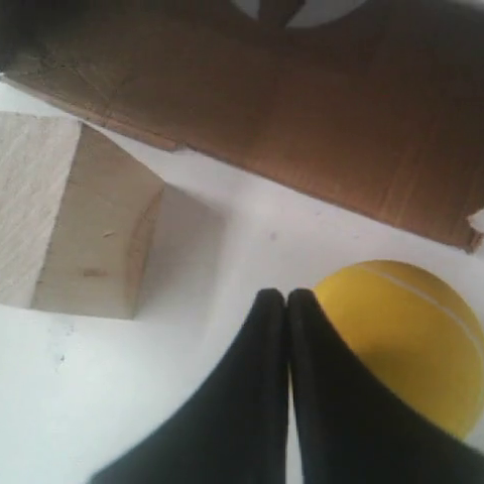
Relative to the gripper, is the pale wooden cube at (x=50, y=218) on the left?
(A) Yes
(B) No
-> A
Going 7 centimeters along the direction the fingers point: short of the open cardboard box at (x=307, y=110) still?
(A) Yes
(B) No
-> A
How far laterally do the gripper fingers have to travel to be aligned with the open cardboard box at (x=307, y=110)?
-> right: 1.3 centimeters
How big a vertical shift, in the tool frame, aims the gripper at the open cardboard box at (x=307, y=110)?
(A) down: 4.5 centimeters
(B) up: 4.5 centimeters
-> B
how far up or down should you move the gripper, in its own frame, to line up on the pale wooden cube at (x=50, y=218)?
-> up: 1.9 centimeters
